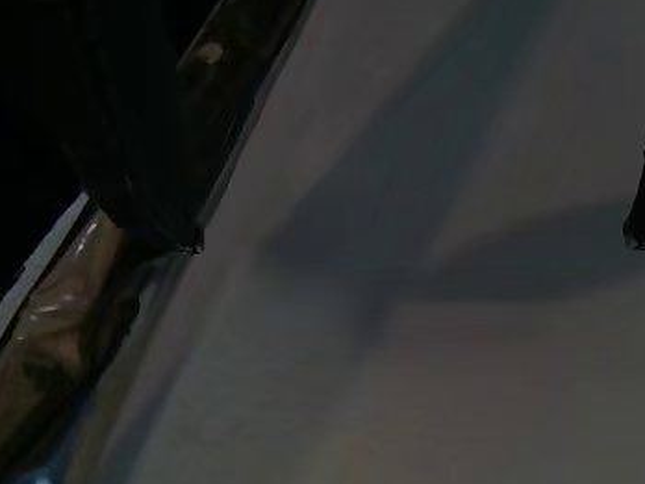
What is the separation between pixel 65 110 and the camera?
76 mm

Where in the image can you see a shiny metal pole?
(41, 392)

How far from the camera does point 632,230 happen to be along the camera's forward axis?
0.105 m

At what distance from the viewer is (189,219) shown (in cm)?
10.1

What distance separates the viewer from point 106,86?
0.242 feet

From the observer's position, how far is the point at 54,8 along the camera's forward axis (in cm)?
6.8

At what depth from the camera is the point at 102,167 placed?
0.272 feet
